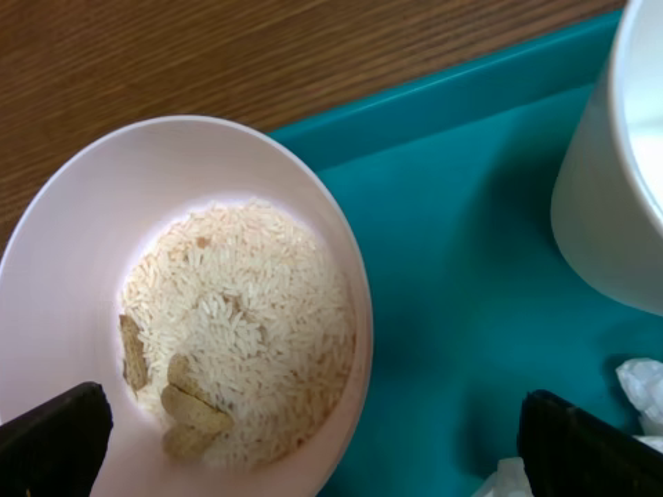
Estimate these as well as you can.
Should you shift left or right to be lined up with the bowl at x=178, y=163?
Left.
Should you shift left or right to be lined up with the teal tray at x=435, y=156?
Right.
Should you shift left or right to be lined up with the cup at x=654, y=200?
Right.
From the hand camera, give the bowl at x=178, y=163's vertical offset from the gripper centerline. In mm, please.
34 mm up.
